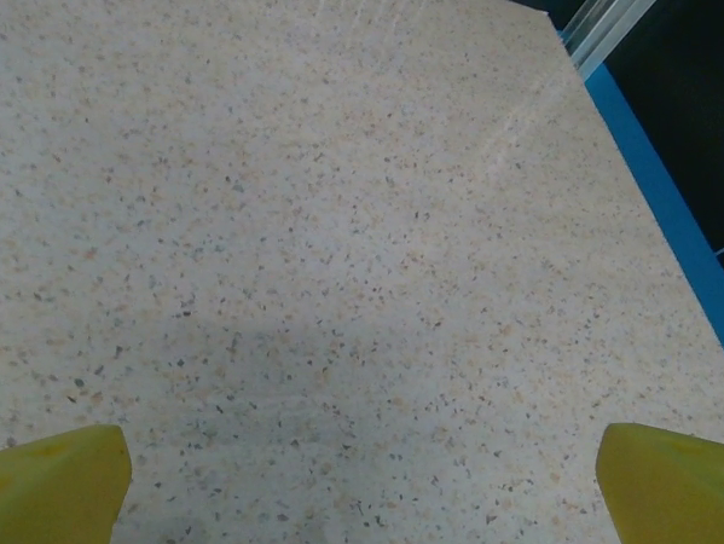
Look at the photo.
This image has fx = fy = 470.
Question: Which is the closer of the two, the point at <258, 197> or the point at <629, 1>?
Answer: the point at <258, 197>

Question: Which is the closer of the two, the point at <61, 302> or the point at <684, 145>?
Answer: the point at <61, 302>

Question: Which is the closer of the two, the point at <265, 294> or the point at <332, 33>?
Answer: the point at <265, 294>

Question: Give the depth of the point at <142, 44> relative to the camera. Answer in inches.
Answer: roughly 9.9 inches

